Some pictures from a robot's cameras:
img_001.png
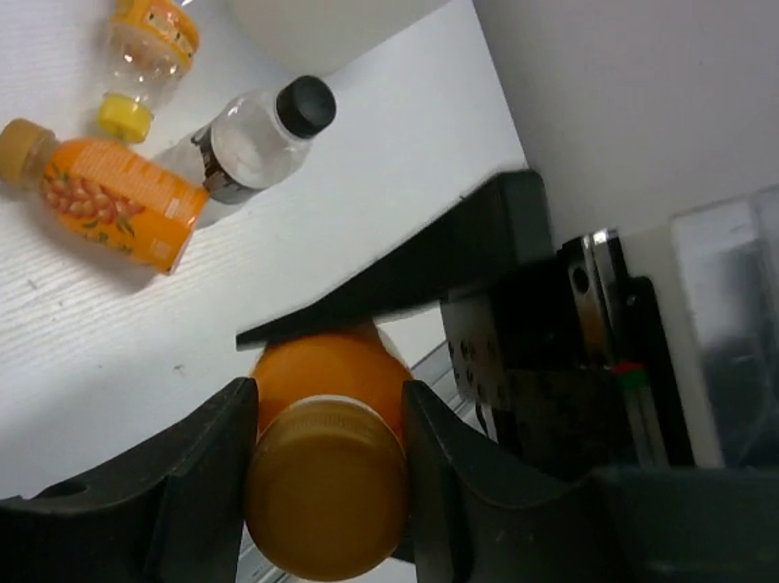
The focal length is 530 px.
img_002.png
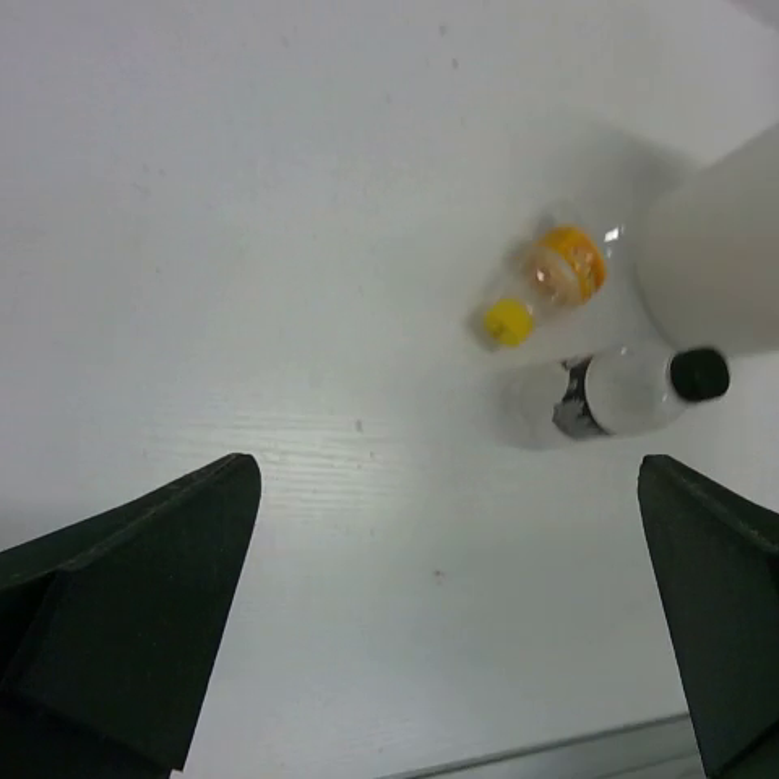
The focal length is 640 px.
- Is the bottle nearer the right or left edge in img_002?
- right
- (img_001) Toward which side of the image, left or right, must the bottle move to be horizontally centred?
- right
